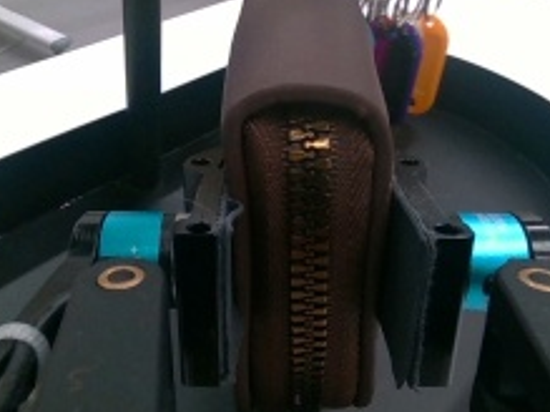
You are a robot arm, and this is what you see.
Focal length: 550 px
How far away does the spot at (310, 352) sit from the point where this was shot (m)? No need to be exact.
0.10 meters
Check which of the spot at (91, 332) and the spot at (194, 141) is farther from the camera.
the spot at (194, 141)
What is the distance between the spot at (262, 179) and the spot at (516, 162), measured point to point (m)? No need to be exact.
0.19 meters
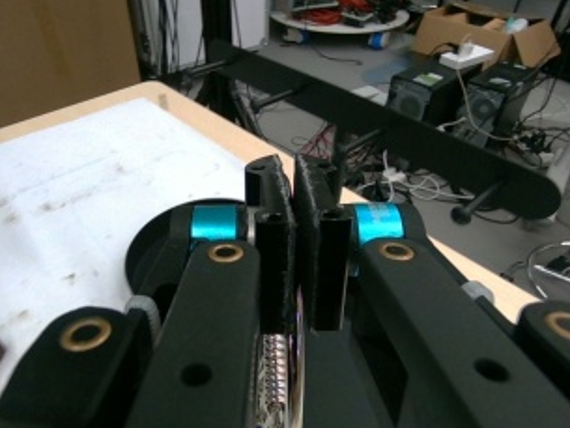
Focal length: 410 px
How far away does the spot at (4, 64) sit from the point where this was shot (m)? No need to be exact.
1.57 meters
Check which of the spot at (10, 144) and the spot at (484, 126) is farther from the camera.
the spot at (484, 126)
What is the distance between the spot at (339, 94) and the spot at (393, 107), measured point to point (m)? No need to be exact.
1.37 meters
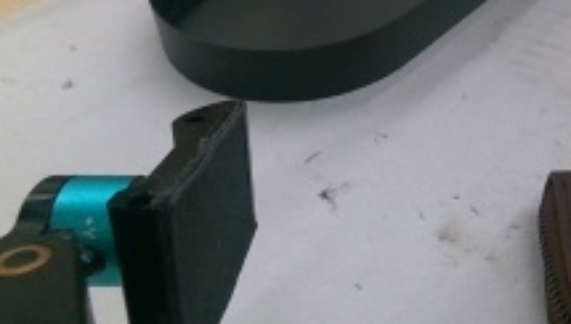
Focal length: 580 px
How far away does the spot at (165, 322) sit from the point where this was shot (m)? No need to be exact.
0.08 meters
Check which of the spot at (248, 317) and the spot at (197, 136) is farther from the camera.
the spot at (248, 317)
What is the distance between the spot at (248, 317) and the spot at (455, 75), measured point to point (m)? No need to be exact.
0.15 meters
